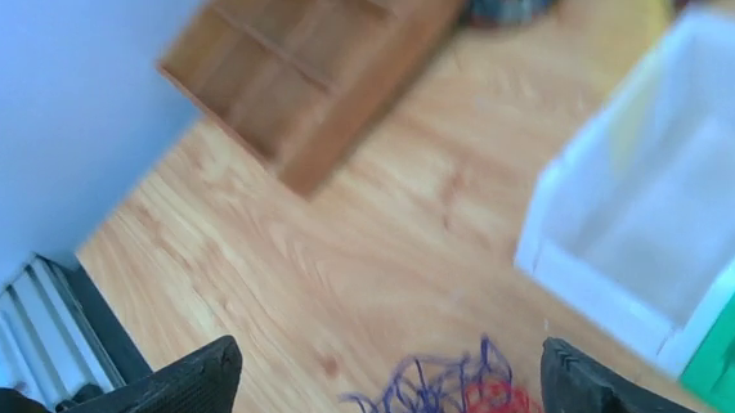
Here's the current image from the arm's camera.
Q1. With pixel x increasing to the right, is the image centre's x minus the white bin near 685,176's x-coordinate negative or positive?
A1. negative

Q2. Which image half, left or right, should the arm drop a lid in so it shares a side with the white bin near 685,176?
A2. right

